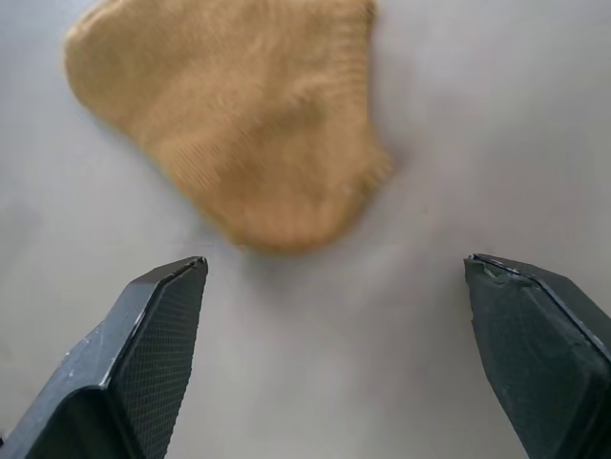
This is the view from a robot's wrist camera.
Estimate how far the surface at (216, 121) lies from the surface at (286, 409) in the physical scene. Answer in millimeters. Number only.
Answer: 94
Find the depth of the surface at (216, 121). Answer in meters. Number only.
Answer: 0.126
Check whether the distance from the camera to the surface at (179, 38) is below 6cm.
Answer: No.
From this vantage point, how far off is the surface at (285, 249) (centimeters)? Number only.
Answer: 11.8
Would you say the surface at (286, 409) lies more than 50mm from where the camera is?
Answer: Yes.
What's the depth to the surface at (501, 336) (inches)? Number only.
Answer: 3.1
